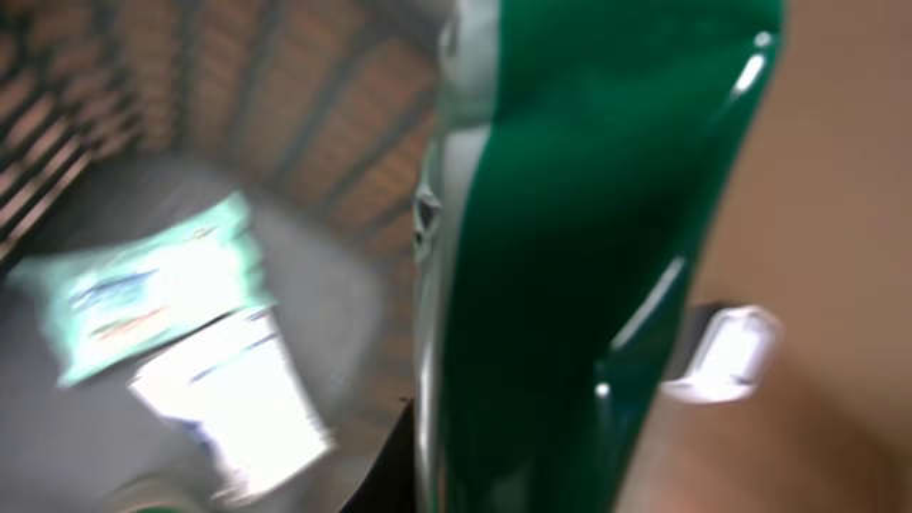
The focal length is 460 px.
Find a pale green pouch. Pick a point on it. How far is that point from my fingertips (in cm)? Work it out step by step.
Where the fingertips would meet: at (452, 421), depth ≈ 9.5 cm
Pale green pouch: at (128, 294), depth ≈ 29.3 cm
Forward = object depth - fingertip depth = 29.3 - 9.5 = 19.8 cm
Right of the fingertips ≈ -20.8 cm
Down from the fingertips ≈ -1.0 cm
Total distance = √(forward² + right² + down²) = √(19.8² + (-20.8)² + (-1.0)²) = 28.7 cm
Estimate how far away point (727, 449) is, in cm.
66.3
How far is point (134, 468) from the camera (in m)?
0.293
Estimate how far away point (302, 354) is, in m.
0.350
